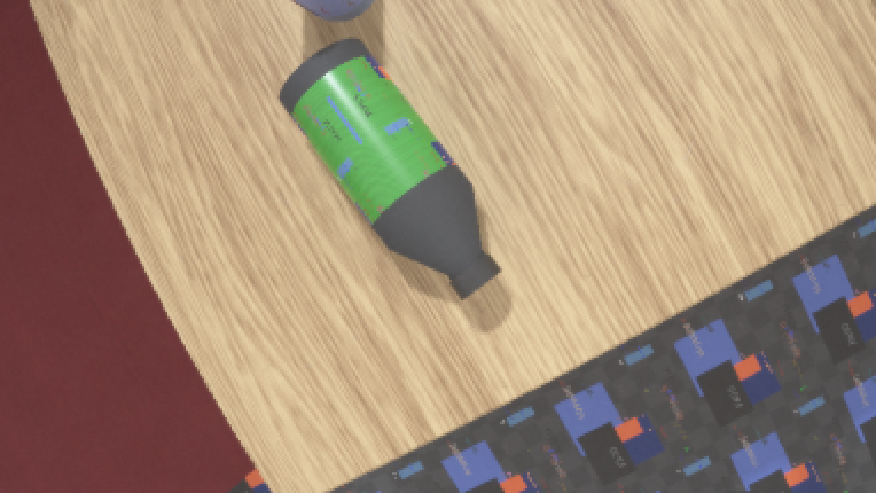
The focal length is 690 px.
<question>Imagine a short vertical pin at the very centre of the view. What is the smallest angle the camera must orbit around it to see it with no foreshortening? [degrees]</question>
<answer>~77°</answer>
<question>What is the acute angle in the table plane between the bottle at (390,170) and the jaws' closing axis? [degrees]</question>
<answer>~54°</answer>
